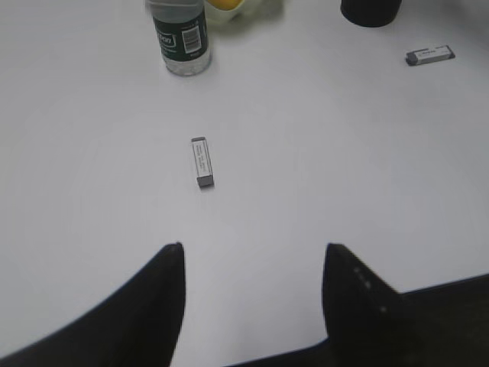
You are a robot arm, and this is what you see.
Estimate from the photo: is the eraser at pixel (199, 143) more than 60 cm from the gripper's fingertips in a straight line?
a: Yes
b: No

b

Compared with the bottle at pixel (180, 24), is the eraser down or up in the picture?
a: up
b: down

b

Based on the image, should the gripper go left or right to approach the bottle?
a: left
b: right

a

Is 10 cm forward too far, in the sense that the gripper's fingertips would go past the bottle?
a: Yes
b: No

b

